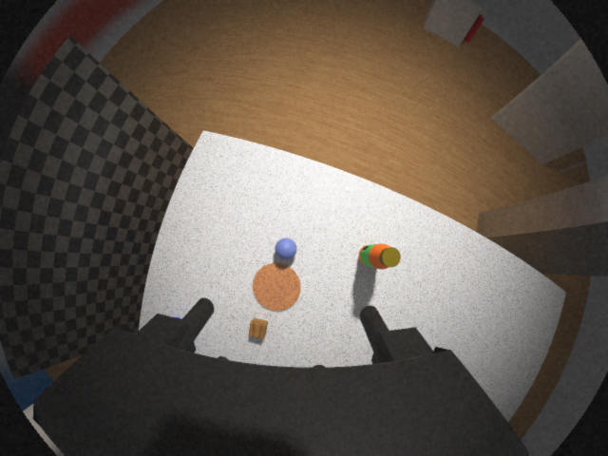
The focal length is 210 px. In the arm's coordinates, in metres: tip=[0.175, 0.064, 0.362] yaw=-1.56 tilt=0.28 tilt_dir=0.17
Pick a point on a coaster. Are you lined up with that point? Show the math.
Coaster: pixel (276, 286)
Spot straight below the gripper: (303, 270)
Gap right in the picture ≈ -0.051 m
Gap up in the picture ≈ -0.034 m
Picture right, in the arm's axes = (cos(yaw), sin(yaw)) = (cos(-1.56), sin(-1.56)) = (0.011, -1.000)
Picture up, in the arm's axes = (-sin(yaw), cos(yaw)) = (1.000, 0.011)
Move = gap right × picture right + gap up × picture up = -0.051 × (0.011, -1.000) + (-0.034) × (1.000, 0.011) = (-0.035, 0.051) m
Goal = tip + move = (0.175, 0.064) + (-0.035, 0.051) = (0.140, 0.115) m
Distance to move = √((-0.035)² + 0.051²) = 0.062 m
Lined up (within 0.02 m)? 0.062 ≥ 0.02, so no
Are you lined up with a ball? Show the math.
Ball: pixel (286, 249)
Spot straight below the gripper: (303, 270)
Gap right in the picture ≈ -0.030 m
Gap up in the picture ≈ 0.042 m
Picture right, in the arm's axes = (cos(yaw), sin(yaw)) = (cos(-1.56), sin(-1.56)) = (0.011, -1.000)
Picture up, in the arm's axes = (-sin(yaw), cos(yaw)) = (1.000, 0.011)
Move = gap right × picture right + gap up × picture up = -0.030 × (0.011, -1.000) + 0.042 × (1.000, 0.011) = (0.042, 0.030) m
Goal = tip + move = (0.175, 0.064) + (0.042, 0.030) = (0.217, 0.094) m
Distance to move = √(0.042² + 0.030²) = 0.052 m
Lined up (within 0.02 m)? 0.052 ≥ 0.02, so no
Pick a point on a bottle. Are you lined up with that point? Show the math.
Bottle: pixel (377, 256)
Spot straight below the gripper: (303, 270)
Gap right in the picture ≈ 0.119 m
Gap up in the picture ≈ 0.036 m
Picture right, in the arm's axes = (cos(yaw), sin(yaw)) = (cos(-1.56), sin(-1.56)) = (0.011, -1.000)
Picture up, in the arm's axes = (-sin(yaw), cos(yaw)) = (1.000, 0.011)
Move = gap right × picture right + gap up × picture up = 0.119 × (0.011, -1.000) + 0.036 × (1.000, 0.011) = (0.037, -0.119) m
Goal = tip + move = (0.175, 0.064) + (0.037, -0.119) = (0.212, -0.055) m
Distance to move = √(0.037² + (-0.119)²) = 0.125 m
Lined up (within 0.02 m)? 0.125 ≥ 0.02, so no
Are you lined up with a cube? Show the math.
Cube: pixel (257, 328)
Spot straight below the gripper: (303, 270)
Gap right in the picture ≈ -0.085 m
Gap up in the picture ≈ -0.119 m
Picture right, in the arm's axes = (cos(yaw), sin(yaw)) = (cos(-1.56), sin(-1.56)) = (0.011, -1.000)
Picture up, in the arm's axes = (-sin(yaw), cos(yaw)) = (1.000, 0.011)
Move = gap right × picture right + gap up × picture up = -0.085 × (0.011, -1.000) + (-0.119) × (1.000, 0.011) = (-0.120, 0.084) m
Goal = tip + move = (0.175, 0.064) + (-0.120, 0.084) = (0.055, 0.148) m
Distance to move = √((-0.120)² + 0.084²) = 0.146 m
Lined up (within 0.02 m)? 0.146 ≥ 0.02, so no
